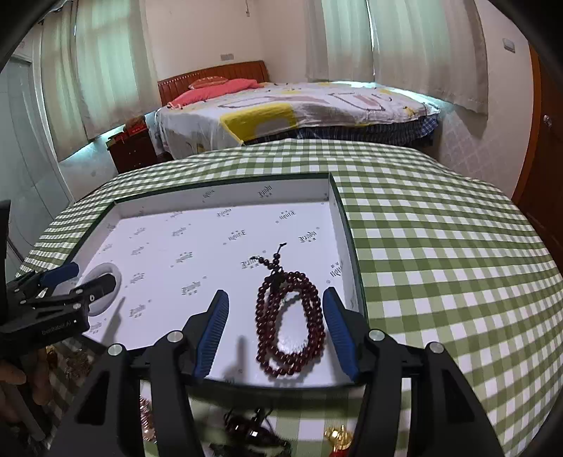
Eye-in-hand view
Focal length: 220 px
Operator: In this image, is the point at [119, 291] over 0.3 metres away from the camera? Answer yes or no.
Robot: No.
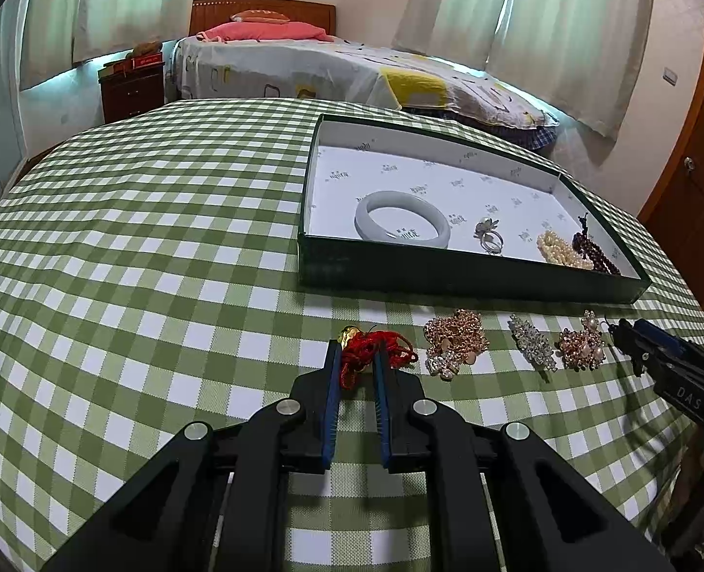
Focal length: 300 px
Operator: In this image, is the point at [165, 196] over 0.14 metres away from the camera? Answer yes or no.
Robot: Yes.
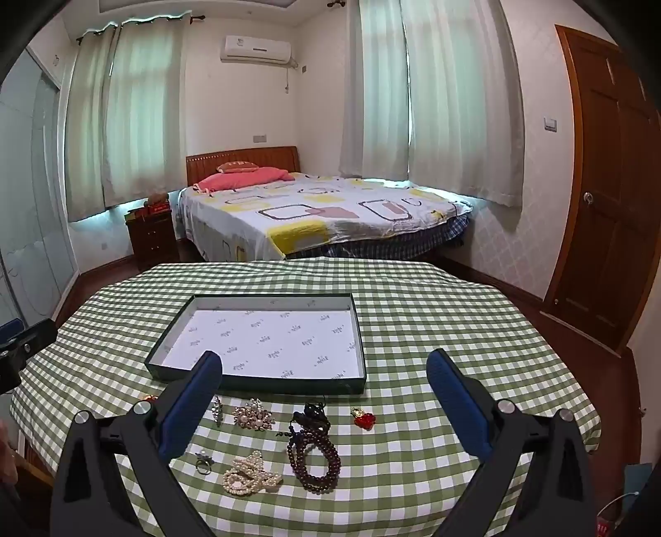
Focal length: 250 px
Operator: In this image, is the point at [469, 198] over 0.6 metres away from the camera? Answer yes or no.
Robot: Yes.
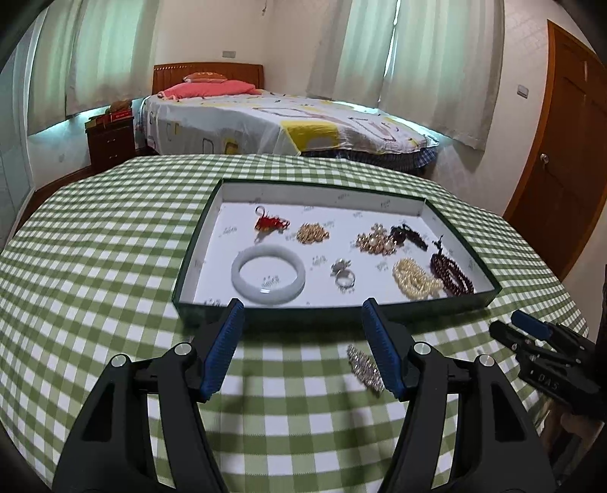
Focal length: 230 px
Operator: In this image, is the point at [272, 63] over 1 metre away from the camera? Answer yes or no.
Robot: Yes.
